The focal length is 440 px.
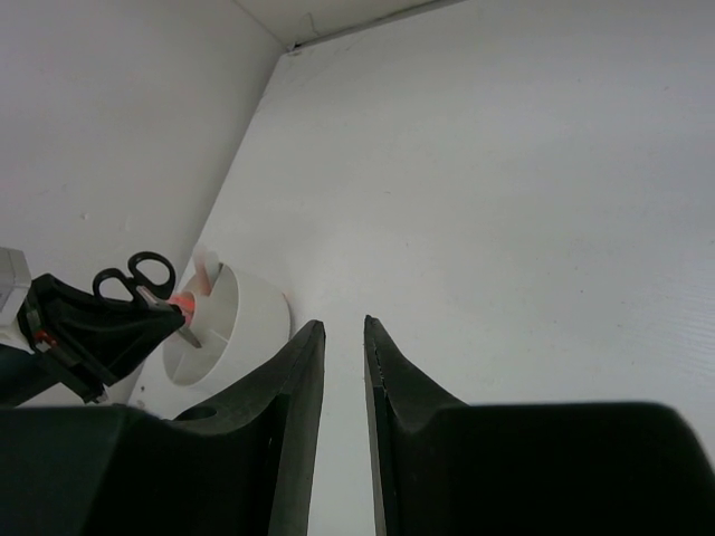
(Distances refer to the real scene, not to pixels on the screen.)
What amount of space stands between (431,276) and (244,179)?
17.21 inches

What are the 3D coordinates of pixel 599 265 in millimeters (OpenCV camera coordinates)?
(188, -5, 344)

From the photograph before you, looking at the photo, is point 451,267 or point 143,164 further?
point 143,164

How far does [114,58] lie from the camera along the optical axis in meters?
0.664

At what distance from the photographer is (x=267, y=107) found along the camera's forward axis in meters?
0.784

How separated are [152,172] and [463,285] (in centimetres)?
56.7

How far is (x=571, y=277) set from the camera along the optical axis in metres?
0.354

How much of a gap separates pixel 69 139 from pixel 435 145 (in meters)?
0.533

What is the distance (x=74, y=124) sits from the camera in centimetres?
64.1

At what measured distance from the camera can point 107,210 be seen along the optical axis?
68.9 cm

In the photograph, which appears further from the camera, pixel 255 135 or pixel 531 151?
pixel 255 135

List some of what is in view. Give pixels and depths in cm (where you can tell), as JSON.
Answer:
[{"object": "scissors", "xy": [134, 271]}, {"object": "tub", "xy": [246, 324], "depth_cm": 46.7}]

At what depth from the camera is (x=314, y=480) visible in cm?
44.3

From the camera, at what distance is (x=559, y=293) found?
35.6 cm

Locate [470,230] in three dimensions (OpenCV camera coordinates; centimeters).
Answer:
(10.8, -3.9, 42.9)

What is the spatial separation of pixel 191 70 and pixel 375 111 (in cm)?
36.9

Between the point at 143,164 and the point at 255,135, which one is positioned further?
the point at 255,135

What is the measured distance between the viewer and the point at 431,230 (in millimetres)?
459
